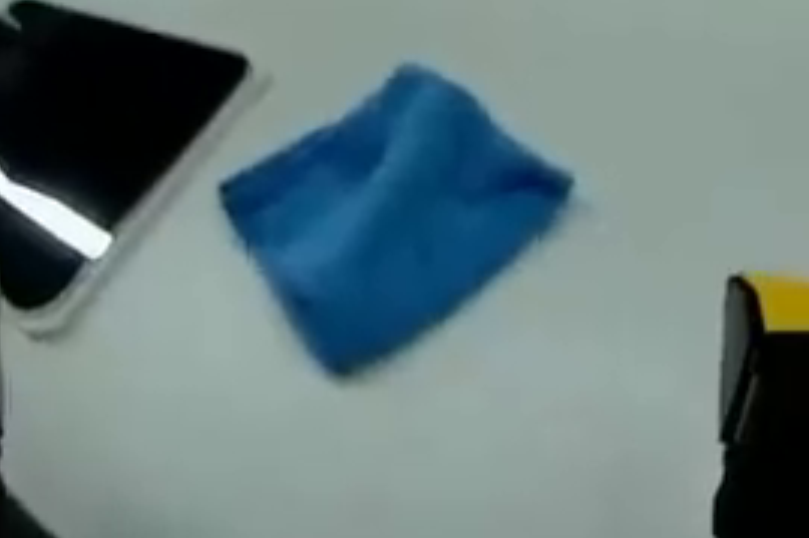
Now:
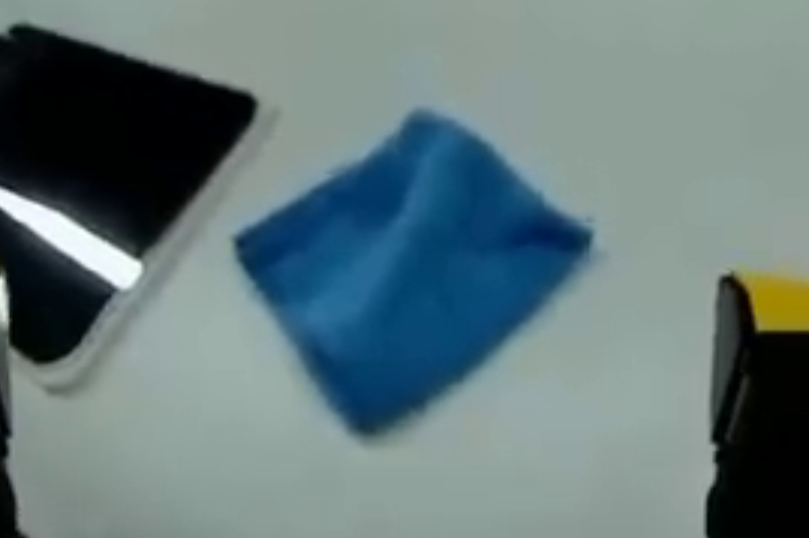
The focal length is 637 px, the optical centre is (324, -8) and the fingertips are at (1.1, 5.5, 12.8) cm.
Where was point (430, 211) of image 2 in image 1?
[413, 162]
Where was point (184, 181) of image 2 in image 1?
[174, 141]
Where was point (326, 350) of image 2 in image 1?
[303, 293]
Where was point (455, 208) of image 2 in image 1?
[439, 159]
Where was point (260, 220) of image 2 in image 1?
[244, 169]
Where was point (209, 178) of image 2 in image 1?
[197, 137]
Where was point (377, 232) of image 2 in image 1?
[358, 182]
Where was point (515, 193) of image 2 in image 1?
[498, 144]
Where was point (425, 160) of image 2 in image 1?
[409, 113]
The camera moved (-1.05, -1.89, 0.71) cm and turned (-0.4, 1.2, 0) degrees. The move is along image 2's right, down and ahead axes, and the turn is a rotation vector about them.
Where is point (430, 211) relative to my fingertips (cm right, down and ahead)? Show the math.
Same point in image 1: (413, 162)
Lens distortion: too large to triangulate
Depth by eye ~ 20.5 cm
Right of the camera ~ 3.6 cm
Down from the camera ~ 7.4 cm
Offset = (right, down, depth) - fingertips = (3.6, 7.4, 20.5) - (1.1, 5.5, 12.8) = (2.5, 1.9, 7.7) cm
Between the fingers? no
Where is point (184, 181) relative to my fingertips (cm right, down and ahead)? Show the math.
Same point in image 1: (174, 141)
Lens distortion: too large to triangulate
Depth by eye ~ 25.5 cm
Right of the camera ~ -5.9 cm
Down from the camera ~ 8.0 cm
Offset = (right, down, depth) - fingertips = (-5.9, 8.0, 25.5) - (1.1, 5.5, 12.8) = (-7.0, 2.5, 12.7) cm
Between the fingers? no
